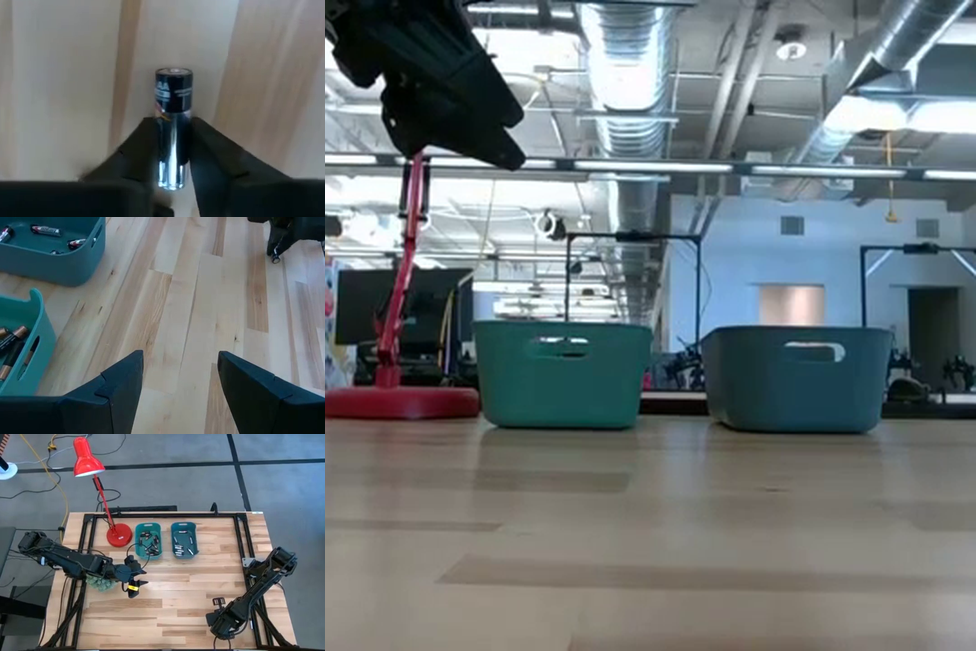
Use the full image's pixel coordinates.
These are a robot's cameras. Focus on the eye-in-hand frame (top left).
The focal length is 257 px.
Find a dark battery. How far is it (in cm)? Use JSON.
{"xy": [173, 113], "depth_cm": 8.9}
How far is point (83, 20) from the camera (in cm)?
9.2
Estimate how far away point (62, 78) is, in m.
0.100
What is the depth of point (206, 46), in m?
0.092
